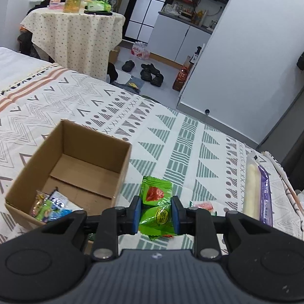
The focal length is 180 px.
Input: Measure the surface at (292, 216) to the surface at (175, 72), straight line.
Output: 230.2 cm.
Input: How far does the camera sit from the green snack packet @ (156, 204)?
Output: 13.5 cm.
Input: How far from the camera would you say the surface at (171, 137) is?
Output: 56.1 cm.
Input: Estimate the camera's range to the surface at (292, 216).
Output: 41.1 cm.
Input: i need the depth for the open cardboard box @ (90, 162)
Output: 37.7 cm.
